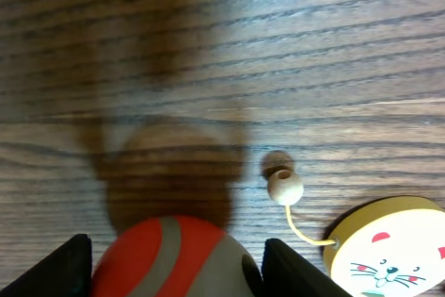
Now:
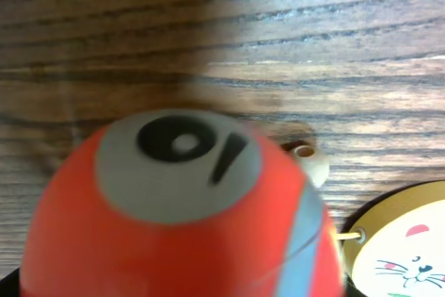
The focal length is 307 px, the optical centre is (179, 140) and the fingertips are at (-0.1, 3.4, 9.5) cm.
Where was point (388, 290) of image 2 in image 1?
[363, 290]
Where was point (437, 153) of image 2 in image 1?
[392, 174]
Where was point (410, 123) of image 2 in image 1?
[367, 151]
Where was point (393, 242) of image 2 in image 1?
[362, 247]
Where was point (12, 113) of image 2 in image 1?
[57, 147]
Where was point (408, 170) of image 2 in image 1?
[370, 188]
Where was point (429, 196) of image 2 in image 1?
[388, 209]
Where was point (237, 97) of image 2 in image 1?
[231, 134]
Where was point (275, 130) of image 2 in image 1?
[261, 158]
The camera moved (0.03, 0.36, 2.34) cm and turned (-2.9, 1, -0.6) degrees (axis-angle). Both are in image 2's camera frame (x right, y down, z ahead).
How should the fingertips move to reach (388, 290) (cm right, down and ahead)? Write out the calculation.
In image 1: (363, 290)
Lens distortion: small
Without the rotation = (363, 290) rotated by (2.9, -1, 0.6) degrees = (350, 272)
Disparity in x = 350 - 388 = -38 px
Pixels from centre = 350 - 179 = 171 px
Depth = (focal length · move right - pixels from centre · move ahead) / disparity = (307 · 0.03 - 171 · 2.34) / (-38) = (9.21 - 400.14) / (-38) = -390.93 / (-38) = 10.3 cm
Right of the camera = (x - centre x) · depth / focal length = (388 - 179) · 10.3 / 307 = 7.0 cm
Down from the camera = (y - centre y) · depth / focal length = (290 - 140) · 10.3 / 307 = 5.0 cm
From the fingertips = (right, down, depth) - fingertips = (7.0, 5.0, 10.3) - (-0.1, 3.4, 9.5) = (7.1, 1.6, 0.8) cm
Between the fingers? no
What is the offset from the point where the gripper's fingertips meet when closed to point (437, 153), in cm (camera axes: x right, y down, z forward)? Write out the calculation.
In image 1: (392, 174)
Lens distortion: small
Without the rotation = (392, 174) rotated by (2.9, -1, 0.6) degrees = (383, 160)
Disparity in x = 383 - 437 = -54 px
Pixels from centre = 383 - 179 = 204 px
Depth = (focal length · move right - pixels from centre · move ahead) / disparity = (307 · 0.03 - 204 · 2.34) / (-54) = (9.21 - 477.36) / (-54) = -468.15 / (-54) = 8.7 cm
Right of the camera = (x - centre x) · depth / focal length = (437 - 179) · 8.7 / 307 = 7.3 cm
Down from the camera = (y - centre y) · depth / focal length = (153 - 140) · 8.7 / 307 = 0.4 cm
From the fingertips = (right, down, depth) - fingertips = (7.3, 0.4, 8.7) - (-0.1, 3.4, 9.5) = (7.4, -3.0, -0.8) cm
Between the fingers? no
